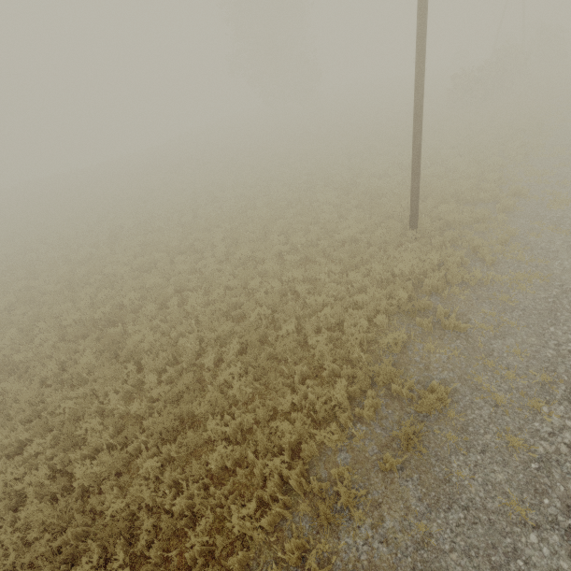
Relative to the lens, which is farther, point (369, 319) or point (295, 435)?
point (369, 319)

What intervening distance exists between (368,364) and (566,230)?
318 inches

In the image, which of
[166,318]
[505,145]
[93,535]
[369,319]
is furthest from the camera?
[505,145]

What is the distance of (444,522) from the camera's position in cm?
446

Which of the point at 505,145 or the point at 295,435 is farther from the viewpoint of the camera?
the point at 505,145

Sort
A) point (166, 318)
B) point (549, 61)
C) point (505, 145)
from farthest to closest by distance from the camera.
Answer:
point (549, 61)
point (505, 145)
point (166, 318)

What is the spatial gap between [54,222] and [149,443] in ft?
73.5

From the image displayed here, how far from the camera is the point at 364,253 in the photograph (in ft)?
32.3

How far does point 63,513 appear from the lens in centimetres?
553

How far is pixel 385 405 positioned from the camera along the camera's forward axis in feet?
20.1

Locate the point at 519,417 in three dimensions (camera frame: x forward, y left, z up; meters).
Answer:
(5.42, -4.25, -2.40)

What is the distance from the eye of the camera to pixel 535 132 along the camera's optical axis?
1628 cm

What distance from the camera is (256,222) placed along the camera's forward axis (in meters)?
14.6

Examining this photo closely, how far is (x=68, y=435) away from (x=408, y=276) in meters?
9.84

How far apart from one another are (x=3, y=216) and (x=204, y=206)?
21.2m

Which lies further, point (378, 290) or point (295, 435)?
point (378, 290)

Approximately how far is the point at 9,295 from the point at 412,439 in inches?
639

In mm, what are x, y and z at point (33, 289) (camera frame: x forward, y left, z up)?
(14020, 11881, -183)

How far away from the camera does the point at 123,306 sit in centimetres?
1150

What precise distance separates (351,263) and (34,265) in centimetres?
1755

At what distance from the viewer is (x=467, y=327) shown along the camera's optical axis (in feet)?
23.2
